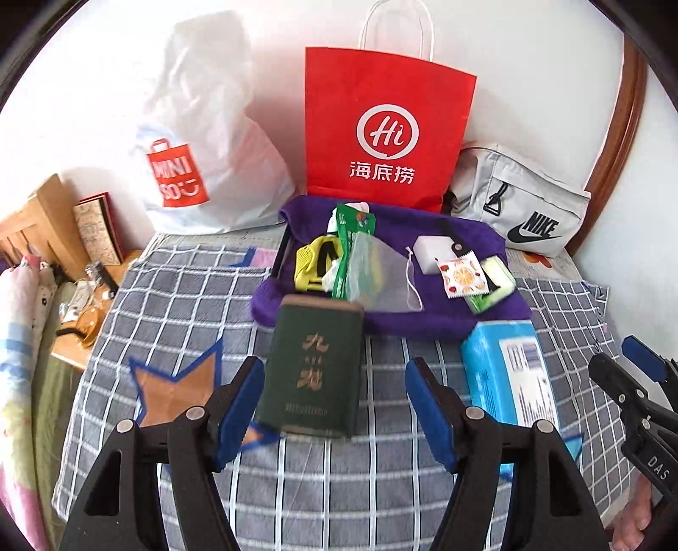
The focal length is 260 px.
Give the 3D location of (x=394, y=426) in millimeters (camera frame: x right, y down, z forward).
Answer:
(59, 130, 230)

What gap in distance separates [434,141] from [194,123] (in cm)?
31.1

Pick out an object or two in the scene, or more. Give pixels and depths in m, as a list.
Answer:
- dark green box (313, 373): 0.199 m
- grey Nike bag (521, 212): 0.353 m
- blue pack (504, 373): 0.207 m
- pale green pack (491, 283): 0.301 m
- white sponge (432, 250): 0.337 m
- red paper bag (381, 131): 0.299 m

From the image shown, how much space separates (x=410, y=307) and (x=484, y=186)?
0.263 metres

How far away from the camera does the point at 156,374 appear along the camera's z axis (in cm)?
23.5

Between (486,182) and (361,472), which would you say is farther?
(486,182)

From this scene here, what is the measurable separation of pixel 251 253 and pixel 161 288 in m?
0.142

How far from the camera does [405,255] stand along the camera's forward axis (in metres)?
0.366

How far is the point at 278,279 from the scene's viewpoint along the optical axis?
30.8 cm

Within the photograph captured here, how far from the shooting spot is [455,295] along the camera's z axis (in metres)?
0.297

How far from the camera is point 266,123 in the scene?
37.3cm

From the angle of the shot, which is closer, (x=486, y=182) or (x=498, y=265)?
(x=498, y=265)

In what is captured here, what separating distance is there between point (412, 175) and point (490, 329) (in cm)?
24.7

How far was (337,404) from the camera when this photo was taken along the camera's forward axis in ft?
0.605

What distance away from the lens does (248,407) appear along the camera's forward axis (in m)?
0.089

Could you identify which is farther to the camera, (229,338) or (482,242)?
(482,242)

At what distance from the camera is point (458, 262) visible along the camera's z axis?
0.320 metres

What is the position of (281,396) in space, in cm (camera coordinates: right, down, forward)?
(-4.1, 7.8, 18.6)
